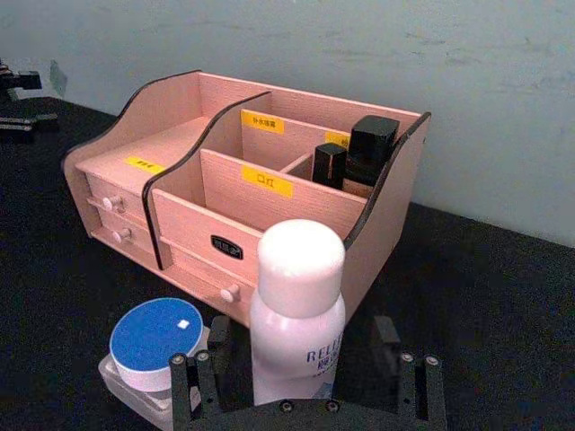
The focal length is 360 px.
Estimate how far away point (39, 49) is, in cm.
73.0
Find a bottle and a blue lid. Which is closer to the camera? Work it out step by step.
Bottle: at (298, 309), depth ≈ 13.8 cm
Blue lid: at (164, 327), depth ≈ 21.4 cm
Depths: 13.8 < 21.4
Answer: bottle
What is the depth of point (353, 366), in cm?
25.8
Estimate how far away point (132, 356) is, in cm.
19.7
